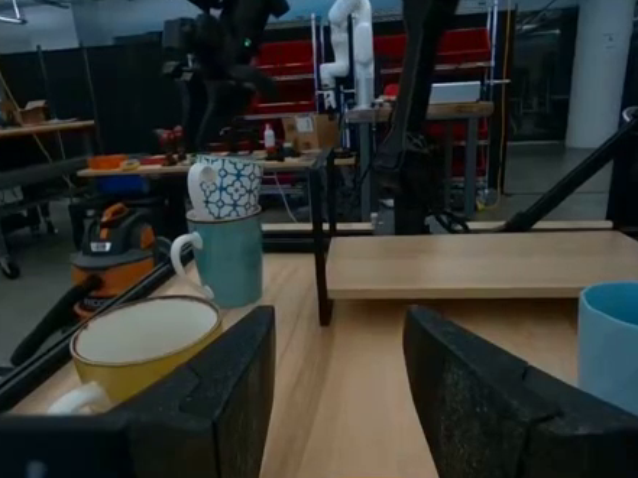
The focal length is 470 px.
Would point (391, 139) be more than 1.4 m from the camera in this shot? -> No.
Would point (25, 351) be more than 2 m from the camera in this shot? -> Yes.
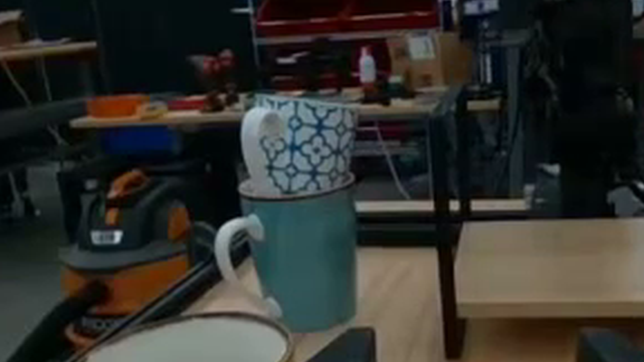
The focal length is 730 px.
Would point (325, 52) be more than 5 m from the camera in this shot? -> No.
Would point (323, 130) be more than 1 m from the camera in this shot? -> No.
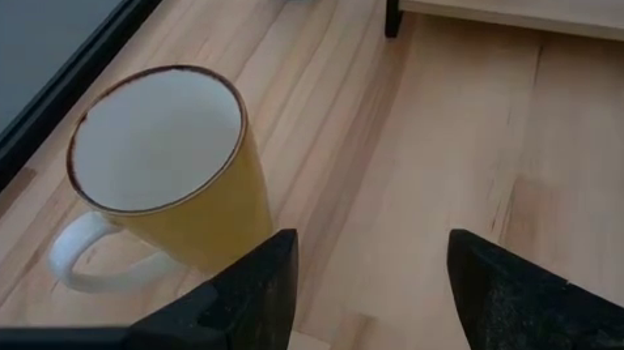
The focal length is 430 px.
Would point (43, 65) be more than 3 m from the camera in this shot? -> No.
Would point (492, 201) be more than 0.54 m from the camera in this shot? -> No.
